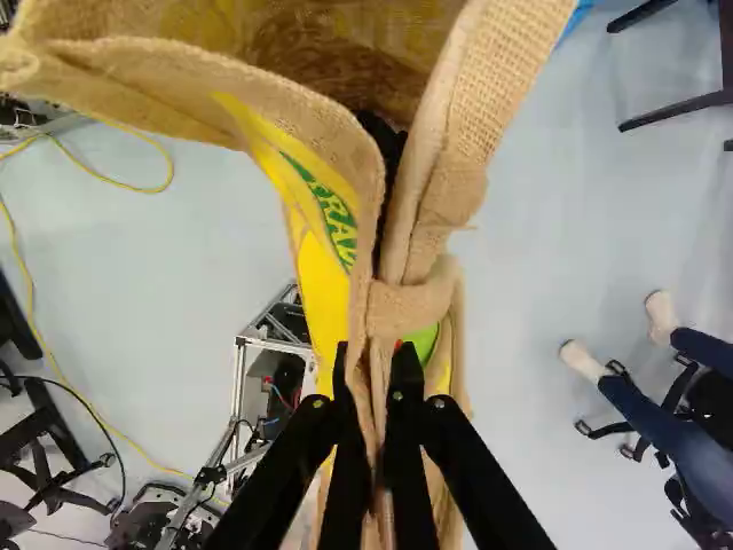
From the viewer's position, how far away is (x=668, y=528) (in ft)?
5.69

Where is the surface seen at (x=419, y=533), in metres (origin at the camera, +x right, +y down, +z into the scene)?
(0.013, 0.072, 0.078)

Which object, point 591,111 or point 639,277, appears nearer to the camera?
point 591,111

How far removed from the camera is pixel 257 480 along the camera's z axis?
93 mm

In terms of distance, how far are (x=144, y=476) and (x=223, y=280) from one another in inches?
51.73

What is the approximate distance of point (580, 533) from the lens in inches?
67.16

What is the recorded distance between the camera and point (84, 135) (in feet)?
3.34

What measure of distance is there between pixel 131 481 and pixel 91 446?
0.30 meters

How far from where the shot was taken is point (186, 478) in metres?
1.51

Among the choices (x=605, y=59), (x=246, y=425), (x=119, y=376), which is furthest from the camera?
(x=119, y=376)

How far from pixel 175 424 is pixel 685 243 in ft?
8.61

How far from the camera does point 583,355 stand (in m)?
1.29

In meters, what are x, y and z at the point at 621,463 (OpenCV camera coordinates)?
(1.462, 1.059, 1.559)

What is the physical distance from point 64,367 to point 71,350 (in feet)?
0.39

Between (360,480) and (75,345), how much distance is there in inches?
72.90

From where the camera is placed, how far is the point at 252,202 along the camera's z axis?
1.11 meters

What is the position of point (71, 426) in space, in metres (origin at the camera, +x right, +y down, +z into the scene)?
(-1.611, 0.758, 1.398)

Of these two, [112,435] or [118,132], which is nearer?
[118,132]

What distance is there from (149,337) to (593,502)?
105.34 inches

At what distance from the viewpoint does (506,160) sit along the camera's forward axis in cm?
107.9

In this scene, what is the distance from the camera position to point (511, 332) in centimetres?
130.3

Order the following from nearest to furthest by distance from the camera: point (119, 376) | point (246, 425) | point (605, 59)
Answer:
point (246, 425)
point (605, 59)
point (119, 376)

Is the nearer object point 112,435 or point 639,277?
point 639,277
